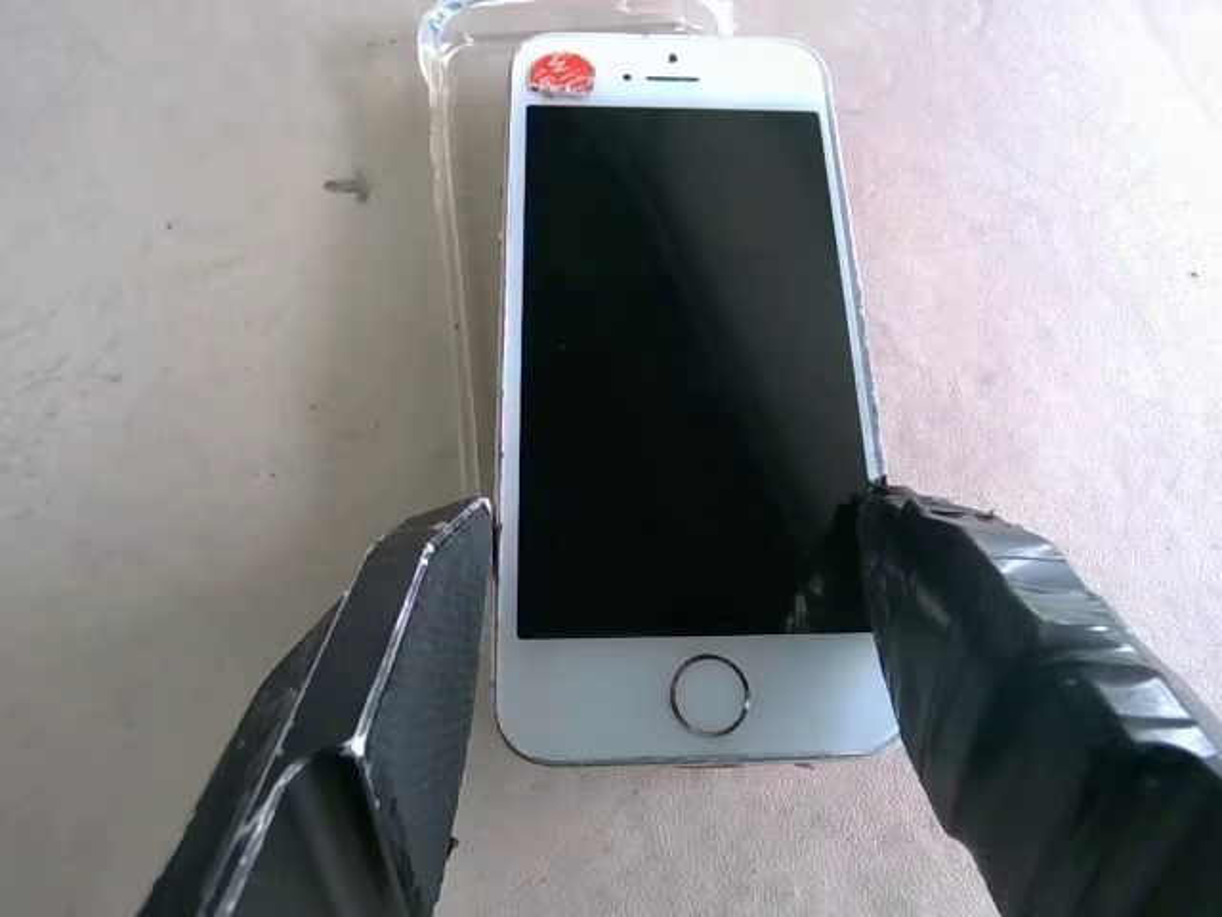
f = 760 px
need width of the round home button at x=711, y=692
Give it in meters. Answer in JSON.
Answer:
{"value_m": 0.010}
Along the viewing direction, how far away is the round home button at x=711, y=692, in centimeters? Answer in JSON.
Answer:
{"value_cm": 9.6}
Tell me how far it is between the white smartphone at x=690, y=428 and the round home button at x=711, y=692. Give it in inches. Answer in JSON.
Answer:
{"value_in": 1.4}
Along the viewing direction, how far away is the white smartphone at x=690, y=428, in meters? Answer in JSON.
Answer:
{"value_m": 0.108}
